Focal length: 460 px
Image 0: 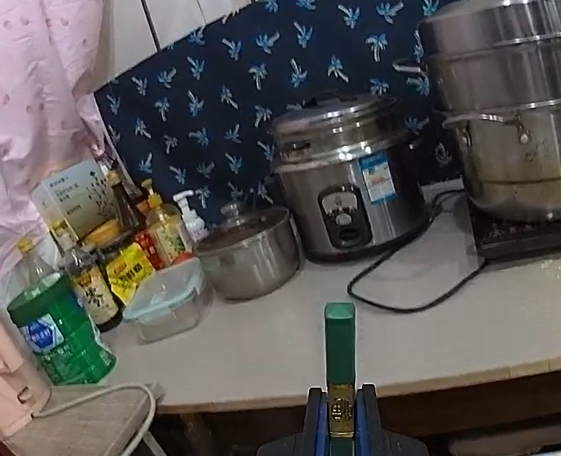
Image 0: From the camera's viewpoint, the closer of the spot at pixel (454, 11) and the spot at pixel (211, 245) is the spot at pixel (454, 11).
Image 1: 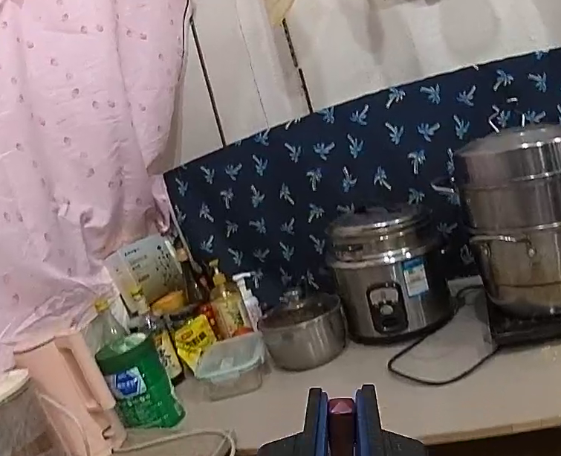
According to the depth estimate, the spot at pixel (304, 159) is 119.2 cm from the camera.
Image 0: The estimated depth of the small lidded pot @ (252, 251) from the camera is 77.6 cm.
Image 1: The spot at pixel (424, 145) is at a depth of 106.9 cm.
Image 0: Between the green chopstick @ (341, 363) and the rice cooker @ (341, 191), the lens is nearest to the green chopstick.
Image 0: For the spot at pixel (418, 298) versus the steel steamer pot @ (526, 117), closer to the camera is the steel steamer pot @ (526, 117).
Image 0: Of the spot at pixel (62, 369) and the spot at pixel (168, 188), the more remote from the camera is the spot at pixel (168, 188).
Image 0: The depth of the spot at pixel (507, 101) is 52.2 cm.
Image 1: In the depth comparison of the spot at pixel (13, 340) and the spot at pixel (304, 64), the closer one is the spot at pixel (13, 340).
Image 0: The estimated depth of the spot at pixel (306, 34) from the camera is 91.7 cm.
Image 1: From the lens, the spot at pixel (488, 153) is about 70.9 cm away.
